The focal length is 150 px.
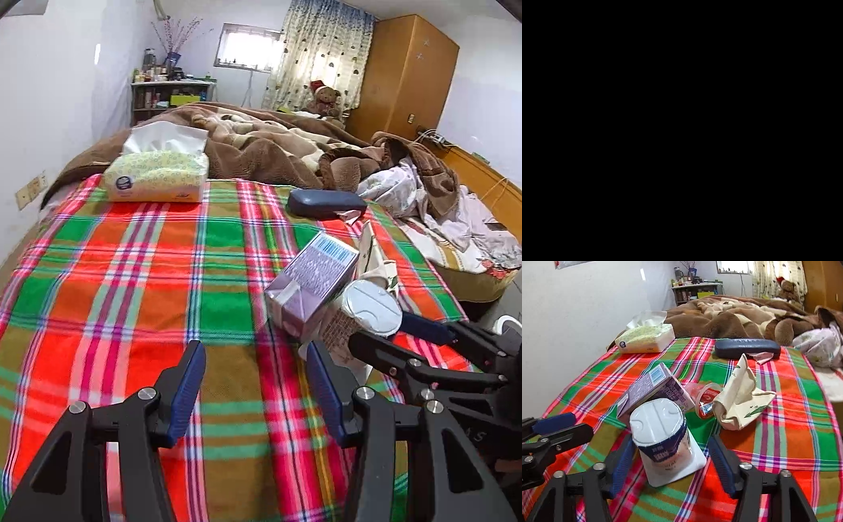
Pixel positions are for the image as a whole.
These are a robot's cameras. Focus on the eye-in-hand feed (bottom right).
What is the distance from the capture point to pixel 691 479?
121 millimetres

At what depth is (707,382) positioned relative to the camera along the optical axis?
22.7 centimetres

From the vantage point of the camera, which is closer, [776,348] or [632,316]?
[776,348]

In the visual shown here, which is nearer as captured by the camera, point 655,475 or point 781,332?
point 655,475

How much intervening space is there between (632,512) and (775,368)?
30.1cm

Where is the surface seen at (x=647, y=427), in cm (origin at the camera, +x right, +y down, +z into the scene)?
(-2.6, 2.7, 10.4)

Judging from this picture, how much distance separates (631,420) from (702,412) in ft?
0.272

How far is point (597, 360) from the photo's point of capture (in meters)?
0.380

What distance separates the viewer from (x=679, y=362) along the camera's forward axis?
0.934 ft

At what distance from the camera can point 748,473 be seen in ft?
0.219

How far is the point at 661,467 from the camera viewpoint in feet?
0.377

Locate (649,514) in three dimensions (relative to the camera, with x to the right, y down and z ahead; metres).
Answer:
(-0.027, 0.111, 0.096)

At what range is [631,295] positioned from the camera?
1235mm

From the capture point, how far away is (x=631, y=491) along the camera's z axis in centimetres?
11.4

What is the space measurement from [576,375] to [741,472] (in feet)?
4.012

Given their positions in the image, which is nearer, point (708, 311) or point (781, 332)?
point (781, 332)

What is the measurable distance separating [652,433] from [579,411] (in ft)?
0.663
